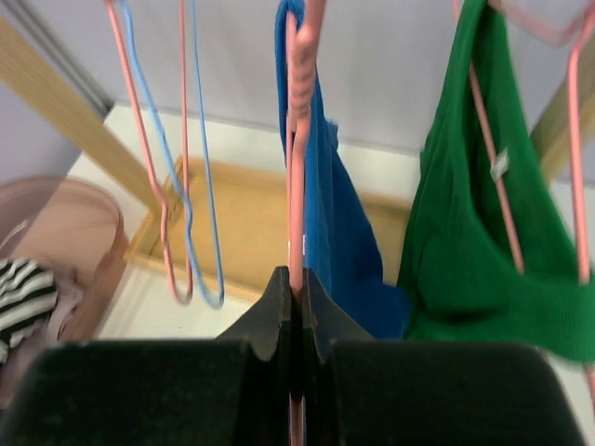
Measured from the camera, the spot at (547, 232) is 22 cm away.
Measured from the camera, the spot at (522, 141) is 24 cm away.
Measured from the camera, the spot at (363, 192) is 64 cm away.
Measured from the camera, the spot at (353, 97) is 64 cm away.
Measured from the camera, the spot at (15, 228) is 74 cm away.
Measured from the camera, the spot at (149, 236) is 68 cm away.
